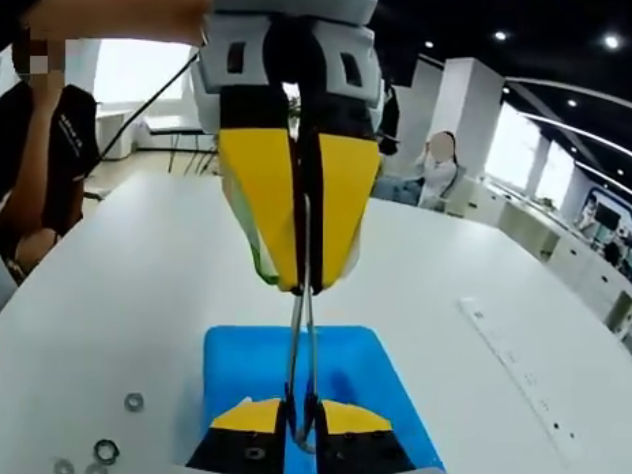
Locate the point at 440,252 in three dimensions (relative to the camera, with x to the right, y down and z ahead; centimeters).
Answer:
(25.1, 2.6, 54.3)

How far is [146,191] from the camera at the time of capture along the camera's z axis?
0.504 meters

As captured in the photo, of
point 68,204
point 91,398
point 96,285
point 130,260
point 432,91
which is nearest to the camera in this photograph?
point 91,398

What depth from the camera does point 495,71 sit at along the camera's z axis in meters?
3.265

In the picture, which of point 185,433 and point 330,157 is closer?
point 330,157

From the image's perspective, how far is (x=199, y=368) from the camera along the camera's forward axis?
0.639ft

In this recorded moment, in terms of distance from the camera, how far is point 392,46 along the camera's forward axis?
5.040 ft

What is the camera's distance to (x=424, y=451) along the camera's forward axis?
12.2cm

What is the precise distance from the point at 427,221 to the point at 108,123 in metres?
4.052

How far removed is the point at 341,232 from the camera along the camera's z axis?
0.081m

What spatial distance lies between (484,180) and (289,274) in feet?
12.978

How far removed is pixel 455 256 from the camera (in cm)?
54.9

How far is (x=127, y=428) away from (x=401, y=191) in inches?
89.18

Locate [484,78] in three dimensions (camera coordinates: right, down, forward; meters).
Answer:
(2.489, -2.443, 3.285)

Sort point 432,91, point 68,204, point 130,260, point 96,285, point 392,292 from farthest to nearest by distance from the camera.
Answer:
1. point 432,91
2. point 68,204
3. point 392,292
4. point 130,260
5. point 96,285

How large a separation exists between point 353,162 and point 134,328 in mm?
234

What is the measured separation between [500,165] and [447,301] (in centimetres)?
510.0

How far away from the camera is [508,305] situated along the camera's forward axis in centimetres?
41.1

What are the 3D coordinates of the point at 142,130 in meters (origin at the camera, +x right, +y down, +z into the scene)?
(-2.598, -1.724, 3.621)

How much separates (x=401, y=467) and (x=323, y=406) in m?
0.044

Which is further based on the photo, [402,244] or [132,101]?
[132,101]

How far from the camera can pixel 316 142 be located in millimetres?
89
